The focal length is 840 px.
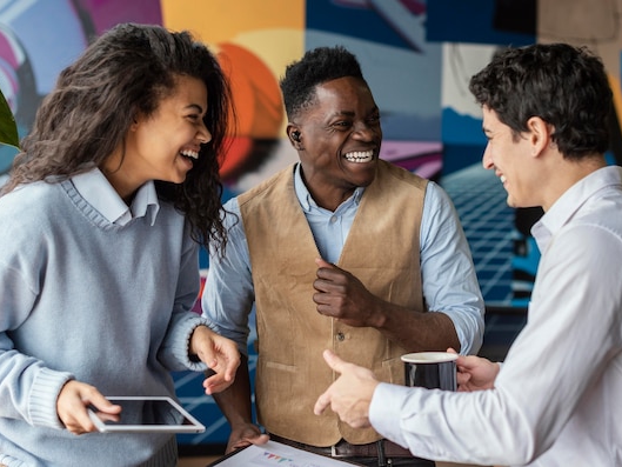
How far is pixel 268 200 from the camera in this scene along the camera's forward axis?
2268 millimetres

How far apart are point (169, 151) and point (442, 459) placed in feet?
2.72

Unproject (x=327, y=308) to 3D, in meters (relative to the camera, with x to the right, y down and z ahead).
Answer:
(0.04, 0.18, 2.00)

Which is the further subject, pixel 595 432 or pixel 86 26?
pixel 86 26

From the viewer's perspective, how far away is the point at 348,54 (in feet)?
7.39

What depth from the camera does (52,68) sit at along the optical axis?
14.7 ft

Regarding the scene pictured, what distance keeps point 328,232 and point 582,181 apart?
34.6 inches

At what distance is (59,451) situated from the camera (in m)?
1.62

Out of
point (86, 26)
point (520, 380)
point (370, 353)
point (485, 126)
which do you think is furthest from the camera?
point (86, 26)

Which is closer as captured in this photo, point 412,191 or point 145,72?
point 145,72

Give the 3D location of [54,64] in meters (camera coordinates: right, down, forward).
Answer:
(-1.36, -0.90, 4.48)

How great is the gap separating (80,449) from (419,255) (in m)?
0.99

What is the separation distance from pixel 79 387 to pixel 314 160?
979 millimetres

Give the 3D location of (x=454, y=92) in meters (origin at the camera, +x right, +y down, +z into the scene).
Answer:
(0.81, -0.80, 4.73)

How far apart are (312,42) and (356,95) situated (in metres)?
2.51

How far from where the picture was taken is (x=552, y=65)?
1539 millimetres

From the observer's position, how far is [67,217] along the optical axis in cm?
164

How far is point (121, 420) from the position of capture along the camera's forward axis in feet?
5.15

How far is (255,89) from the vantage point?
182 inches

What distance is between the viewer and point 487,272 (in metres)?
4.85

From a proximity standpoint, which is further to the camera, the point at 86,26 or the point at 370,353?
the point at 86,26

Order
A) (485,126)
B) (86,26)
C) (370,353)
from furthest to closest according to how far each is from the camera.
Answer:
(86,26)
(370,353)
(485,126)

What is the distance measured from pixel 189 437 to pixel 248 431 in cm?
266
